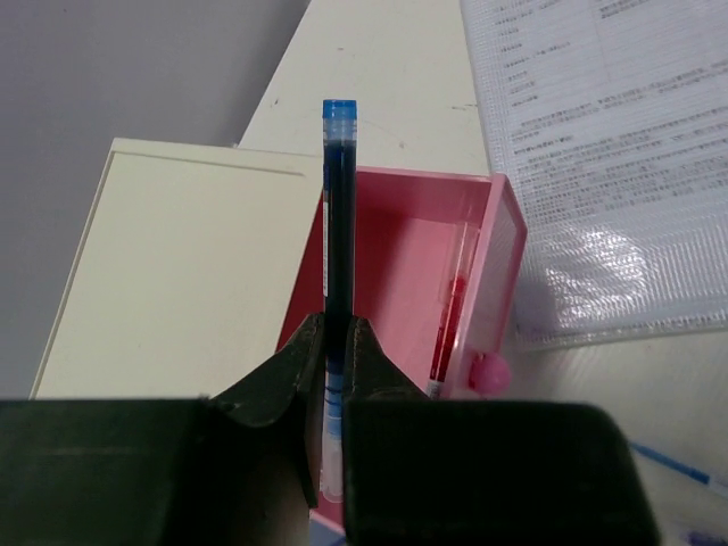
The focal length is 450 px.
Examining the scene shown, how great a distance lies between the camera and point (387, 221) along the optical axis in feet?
0.837

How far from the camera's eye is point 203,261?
0.742ft

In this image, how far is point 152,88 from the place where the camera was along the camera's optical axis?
395 mm

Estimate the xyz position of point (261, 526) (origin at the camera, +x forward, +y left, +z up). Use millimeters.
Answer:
(61, 13, -34)

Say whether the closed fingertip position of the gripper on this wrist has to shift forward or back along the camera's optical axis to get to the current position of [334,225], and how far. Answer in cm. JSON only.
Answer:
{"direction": "back", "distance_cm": 2.4}

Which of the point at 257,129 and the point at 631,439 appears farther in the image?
the point at 257,129

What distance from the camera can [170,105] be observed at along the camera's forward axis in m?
0.413

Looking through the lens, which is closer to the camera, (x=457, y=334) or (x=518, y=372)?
(x=457, y=334)

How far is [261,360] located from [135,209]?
0.131 meters

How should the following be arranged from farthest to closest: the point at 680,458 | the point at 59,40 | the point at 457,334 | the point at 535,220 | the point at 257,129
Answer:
1. the point at 257,129
2. the point at 59,40
3. the point at 535,220
4. the point at 680,458
5. the point at 457,334

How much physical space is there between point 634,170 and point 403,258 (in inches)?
6.51

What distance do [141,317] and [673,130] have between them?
337mm

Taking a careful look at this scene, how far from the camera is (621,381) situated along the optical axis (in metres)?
0.266

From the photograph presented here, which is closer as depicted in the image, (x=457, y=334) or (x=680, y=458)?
(x=457, y=334)

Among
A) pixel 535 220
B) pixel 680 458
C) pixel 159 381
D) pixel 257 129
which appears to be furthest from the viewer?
pixel 257 129

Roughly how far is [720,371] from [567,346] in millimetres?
78

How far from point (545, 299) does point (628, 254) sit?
56mm

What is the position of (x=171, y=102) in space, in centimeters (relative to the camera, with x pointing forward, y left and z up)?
(41.2, 17.1, 16.2)

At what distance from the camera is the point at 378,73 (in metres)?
0.395

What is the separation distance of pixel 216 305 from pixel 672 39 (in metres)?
0.328

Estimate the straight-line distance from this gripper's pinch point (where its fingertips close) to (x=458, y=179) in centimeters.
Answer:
7.6

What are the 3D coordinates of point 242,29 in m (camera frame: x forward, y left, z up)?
(0.440, 0.112, 0.247)

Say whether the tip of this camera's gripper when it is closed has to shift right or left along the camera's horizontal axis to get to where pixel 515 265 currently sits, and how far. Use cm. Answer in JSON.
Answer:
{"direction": "right", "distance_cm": 8.4}

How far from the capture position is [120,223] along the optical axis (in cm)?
26.5

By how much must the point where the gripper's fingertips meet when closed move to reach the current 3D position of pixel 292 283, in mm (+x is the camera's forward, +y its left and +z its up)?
(48, 22, 14)

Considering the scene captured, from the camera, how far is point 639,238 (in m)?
0.274

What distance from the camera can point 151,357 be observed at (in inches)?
9.09
